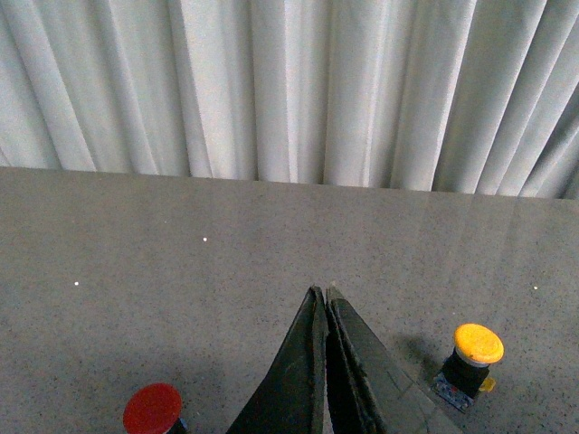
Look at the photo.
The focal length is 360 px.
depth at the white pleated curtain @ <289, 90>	60.4 cm
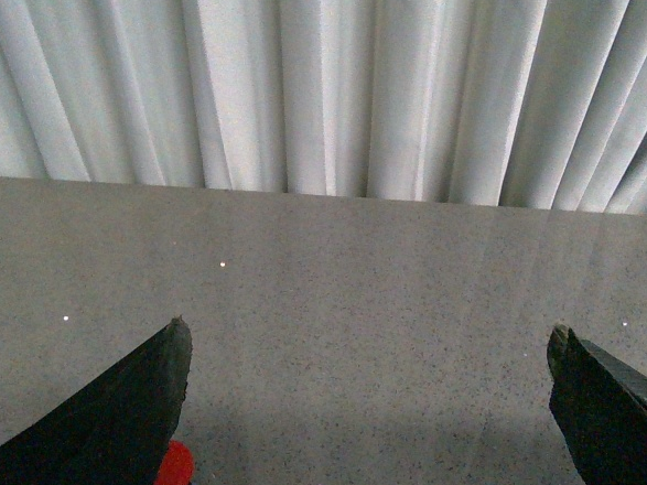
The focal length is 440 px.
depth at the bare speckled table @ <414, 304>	47.9 cm
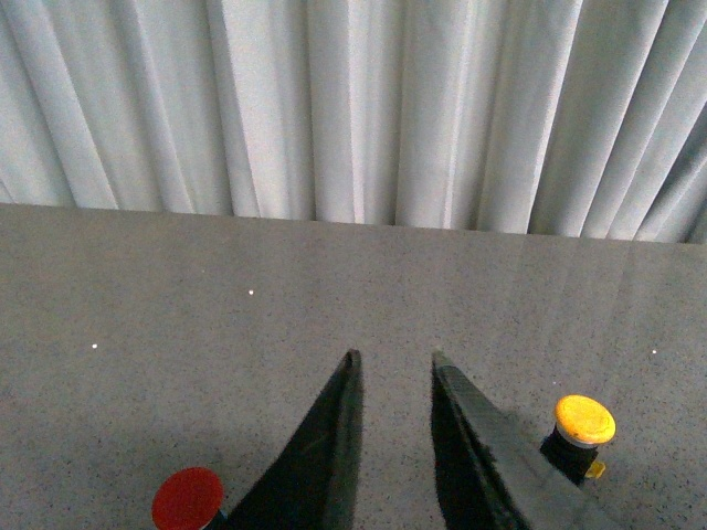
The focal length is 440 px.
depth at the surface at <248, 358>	43.8 cm
